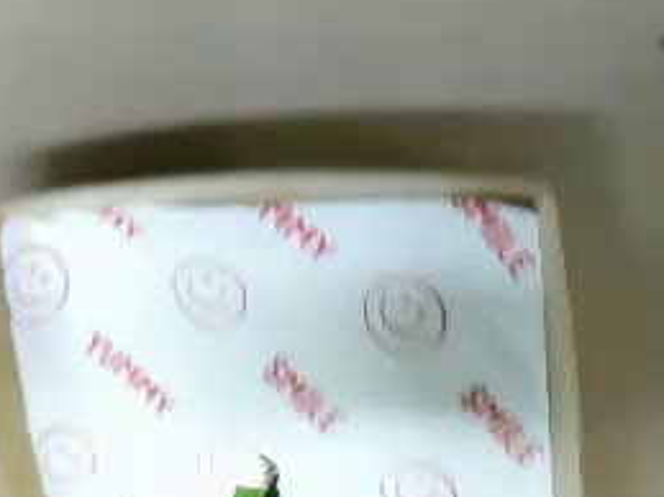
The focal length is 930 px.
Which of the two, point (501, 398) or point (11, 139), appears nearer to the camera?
point (501, 398)

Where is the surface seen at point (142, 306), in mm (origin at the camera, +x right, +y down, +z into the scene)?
(-45, 13, 216)

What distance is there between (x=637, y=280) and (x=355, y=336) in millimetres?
62

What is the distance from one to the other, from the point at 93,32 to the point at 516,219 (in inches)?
4.00

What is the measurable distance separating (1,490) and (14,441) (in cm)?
4.3

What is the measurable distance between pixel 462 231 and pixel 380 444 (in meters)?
0.055

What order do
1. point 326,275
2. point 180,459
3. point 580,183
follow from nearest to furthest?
1. point 580,183
2. point 326,275
3. point 180,459

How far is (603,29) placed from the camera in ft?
0.537

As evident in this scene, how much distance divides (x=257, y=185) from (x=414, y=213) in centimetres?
3.4

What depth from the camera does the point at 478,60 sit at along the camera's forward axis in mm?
174

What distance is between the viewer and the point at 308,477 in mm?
215

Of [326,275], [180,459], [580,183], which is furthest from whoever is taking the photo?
[180,459]

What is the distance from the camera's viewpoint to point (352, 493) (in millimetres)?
212

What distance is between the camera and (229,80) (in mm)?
192

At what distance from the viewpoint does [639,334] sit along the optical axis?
17.8 cm

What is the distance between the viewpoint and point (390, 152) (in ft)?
0.607

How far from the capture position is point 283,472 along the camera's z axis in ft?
0.711

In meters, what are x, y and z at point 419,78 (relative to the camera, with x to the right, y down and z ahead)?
(0.016, -0.033, 0.179)

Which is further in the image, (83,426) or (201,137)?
(83,426)

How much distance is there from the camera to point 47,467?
226 millimetres

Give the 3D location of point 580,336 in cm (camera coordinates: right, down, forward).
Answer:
(5.0, 1.8, 18.3)

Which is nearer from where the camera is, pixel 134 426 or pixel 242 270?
pixel 242 270
